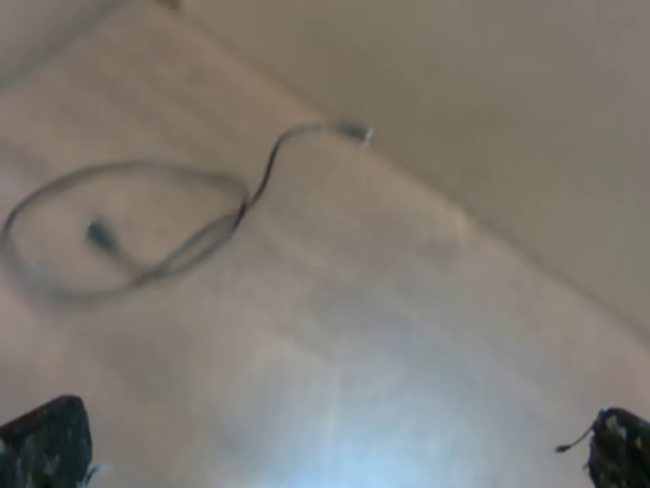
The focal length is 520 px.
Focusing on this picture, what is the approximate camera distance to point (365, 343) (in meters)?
0.53

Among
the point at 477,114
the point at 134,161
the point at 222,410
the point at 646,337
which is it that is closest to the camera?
the point at 222,410

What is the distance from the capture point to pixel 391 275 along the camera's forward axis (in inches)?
22.47

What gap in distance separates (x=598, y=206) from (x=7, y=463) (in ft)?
1.80

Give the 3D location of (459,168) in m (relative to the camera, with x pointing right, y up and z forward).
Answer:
(0.154, 0.086, 0.584)

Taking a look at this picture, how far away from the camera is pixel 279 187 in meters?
0.59

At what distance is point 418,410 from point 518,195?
0.842 feet

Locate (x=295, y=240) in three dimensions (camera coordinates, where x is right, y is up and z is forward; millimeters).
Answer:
(-31, 4, 565)

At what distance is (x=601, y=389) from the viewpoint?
566 millimetres

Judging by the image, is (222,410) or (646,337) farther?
(646,337)

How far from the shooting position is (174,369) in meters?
0.49

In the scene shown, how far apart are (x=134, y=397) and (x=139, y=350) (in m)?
0.04

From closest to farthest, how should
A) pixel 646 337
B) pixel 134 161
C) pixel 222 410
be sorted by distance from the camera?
1. pixel 222 410
2. pixel 134 161
3. pixel 646 337

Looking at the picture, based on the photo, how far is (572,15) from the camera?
1.298ft

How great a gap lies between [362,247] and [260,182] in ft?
0.44

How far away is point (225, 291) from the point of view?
0.53 meters

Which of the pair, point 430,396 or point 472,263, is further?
point 472,263

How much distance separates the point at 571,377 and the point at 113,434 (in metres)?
0.47

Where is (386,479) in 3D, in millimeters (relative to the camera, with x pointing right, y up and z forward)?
(58, -222, 484)

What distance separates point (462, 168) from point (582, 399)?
0.947 ft

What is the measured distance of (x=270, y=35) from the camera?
60.2 centimetres

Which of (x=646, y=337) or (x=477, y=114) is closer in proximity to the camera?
(x=477, y=114)

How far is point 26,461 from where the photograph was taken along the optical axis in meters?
0.08
